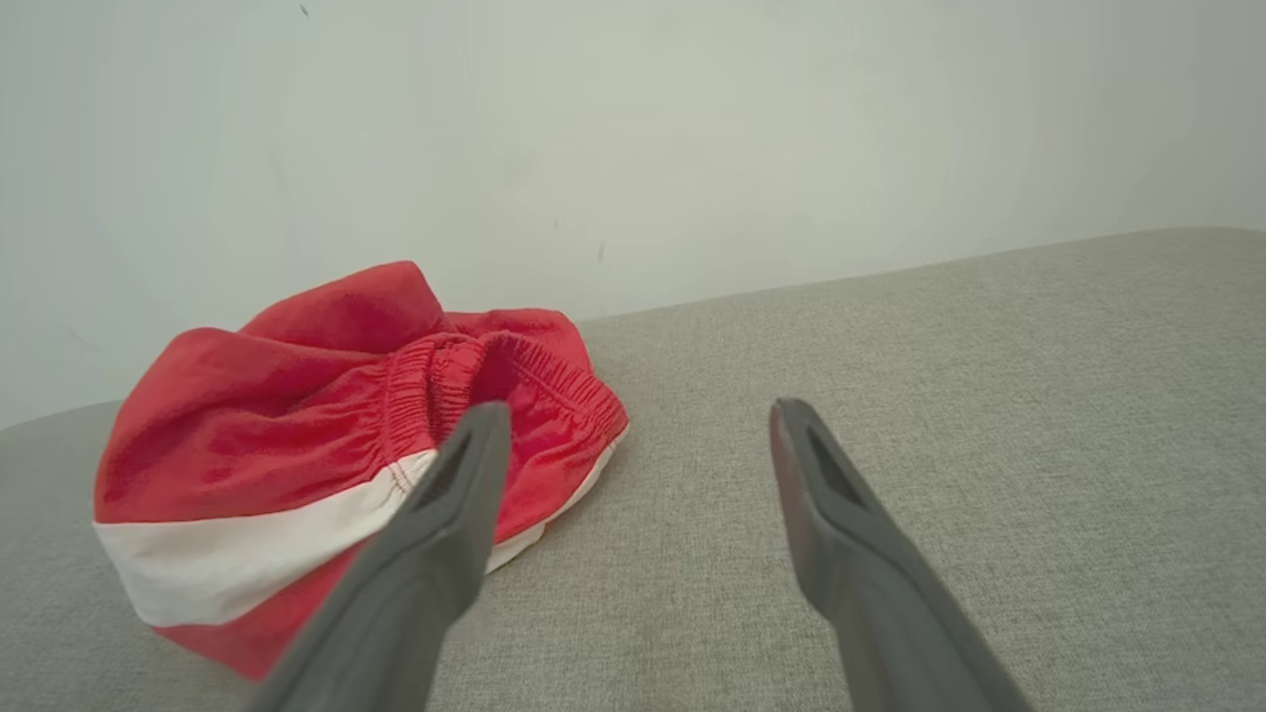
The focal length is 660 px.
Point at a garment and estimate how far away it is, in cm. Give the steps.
Location: (317, 434)
Edge pixels: (108, 558), (582, 340)
Size in the image = √((582 - 108)² + (558 - 340)²) = 522 px
True size ≈ 19.8 cm
Depth = focal length × true size / size in the image = 660 × 19.8 / 522 = 25.0 cm
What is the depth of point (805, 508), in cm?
8.8
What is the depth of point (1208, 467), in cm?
22.9
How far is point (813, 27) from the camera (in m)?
0.508
